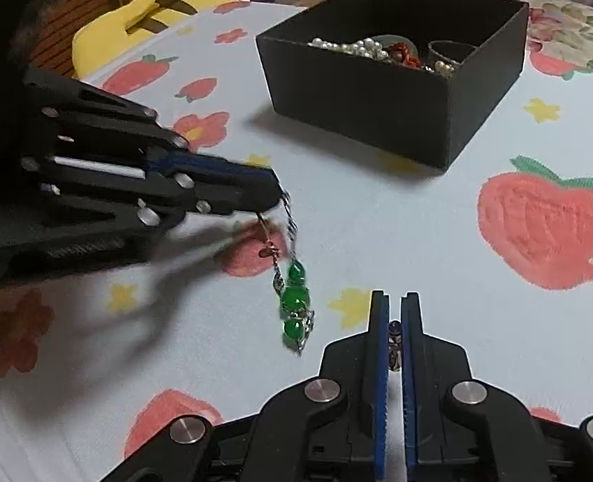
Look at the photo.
**Now determine: the surface at [129, 8] or the surface at [318, 165], which is farther from the camera?**
Probably the surface at [129, 8].

**Is the camera more than 0.26 meters away from the surface at [577, 230]? Answer yes or no.**
No.

**Is it the case that the surface at [436, 397] lies farther from the camera than the surface at [200, 327]? Answer yes or no.**
No.

**Is it the surface at [325, 419] or the surface at [427, 224] that's closer to the camera?**
The surface at [325, 419], it seems.

**Say how far the surface at [318, 165] is from the surface at [325, 419].**
~0.176 meters

**Using depth, how far is the surface at [577, 230] from the surface at [129, 8]?**
Close to 0.786 meters.

